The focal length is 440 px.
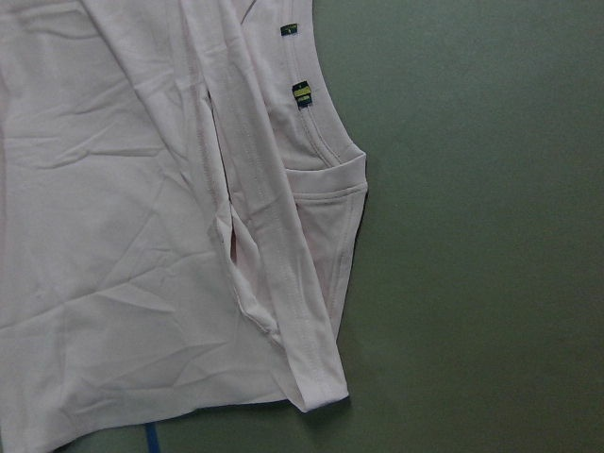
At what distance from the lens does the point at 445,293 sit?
0.27 meters

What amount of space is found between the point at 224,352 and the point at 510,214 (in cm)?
21.1

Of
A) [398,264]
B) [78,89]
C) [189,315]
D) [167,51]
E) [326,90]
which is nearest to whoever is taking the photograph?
[398,264]

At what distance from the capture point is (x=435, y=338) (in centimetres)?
26.8

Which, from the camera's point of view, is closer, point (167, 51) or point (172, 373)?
point (172, 373)

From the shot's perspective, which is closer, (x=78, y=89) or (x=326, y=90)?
(x=326, y=90)

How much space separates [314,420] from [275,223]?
0.14 metres

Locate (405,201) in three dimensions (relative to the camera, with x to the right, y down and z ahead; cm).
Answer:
(6.6, -1.5, 28.0)

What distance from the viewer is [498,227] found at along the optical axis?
261mm

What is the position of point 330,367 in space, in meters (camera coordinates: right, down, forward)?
(0.018, 0.093, 0.284)

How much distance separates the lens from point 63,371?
1.160 ft

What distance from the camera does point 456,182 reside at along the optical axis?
271 mm

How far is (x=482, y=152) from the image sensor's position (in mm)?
267

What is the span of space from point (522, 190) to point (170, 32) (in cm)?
28.4

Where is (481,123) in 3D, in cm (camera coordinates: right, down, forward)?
(11.0, -6.3, 26.9)

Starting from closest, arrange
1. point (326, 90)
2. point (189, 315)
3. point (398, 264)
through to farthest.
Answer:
1. point (398, 264)
2. point (326, 90)
3. point (189, 315)

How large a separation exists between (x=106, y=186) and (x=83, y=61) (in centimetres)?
11.3

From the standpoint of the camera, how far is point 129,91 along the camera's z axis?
0.35 m

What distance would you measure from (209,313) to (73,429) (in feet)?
0.50

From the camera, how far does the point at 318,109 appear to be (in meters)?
0.30

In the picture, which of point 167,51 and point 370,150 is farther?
point 167,51

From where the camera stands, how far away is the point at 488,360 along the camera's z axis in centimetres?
25.8

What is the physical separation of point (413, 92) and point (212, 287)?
194 mm
